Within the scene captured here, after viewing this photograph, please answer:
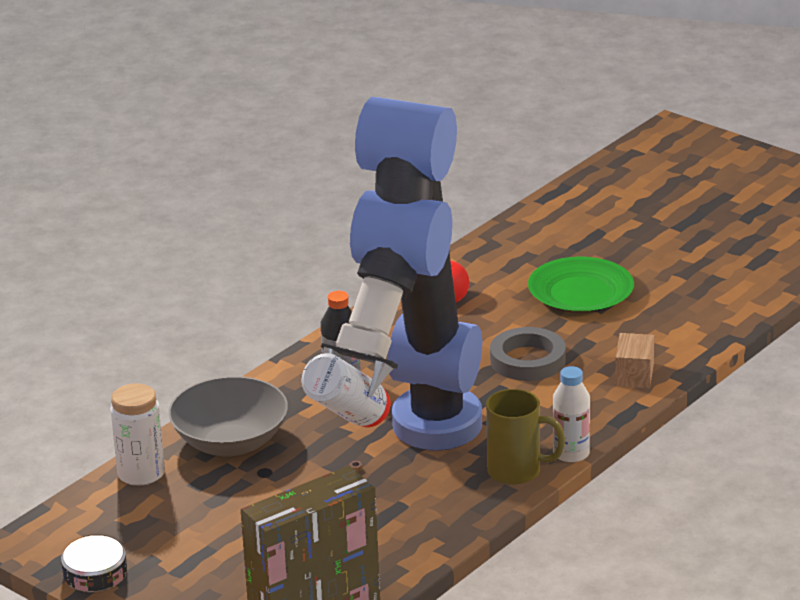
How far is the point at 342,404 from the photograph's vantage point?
333.5 centimetres

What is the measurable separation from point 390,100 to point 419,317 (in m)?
0.337

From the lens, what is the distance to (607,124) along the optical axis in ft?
20.807

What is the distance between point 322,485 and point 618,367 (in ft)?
2.231

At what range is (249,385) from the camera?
12.419ft

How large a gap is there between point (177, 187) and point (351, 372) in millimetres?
2868

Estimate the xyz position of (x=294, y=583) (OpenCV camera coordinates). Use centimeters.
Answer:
(-13.2, 35.5, 328.2)

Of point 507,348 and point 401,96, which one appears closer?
point 507,348

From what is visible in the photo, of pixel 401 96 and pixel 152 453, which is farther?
pixel 401 96

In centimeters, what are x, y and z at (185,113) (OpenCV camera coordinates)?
(-52.9, -46.0, 646.4)

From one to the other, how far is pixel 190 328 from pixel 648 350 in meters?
1.946

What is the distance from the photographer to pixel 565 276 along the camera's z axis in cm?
410.0

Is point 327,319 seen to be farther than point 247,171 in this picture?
No

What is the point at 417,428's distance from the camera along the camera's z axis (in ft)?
12.126

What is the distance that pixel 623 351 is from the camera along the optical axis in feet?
12.543

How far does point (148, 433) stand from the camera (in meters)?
3.611

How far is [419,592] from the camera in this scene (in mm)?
3427
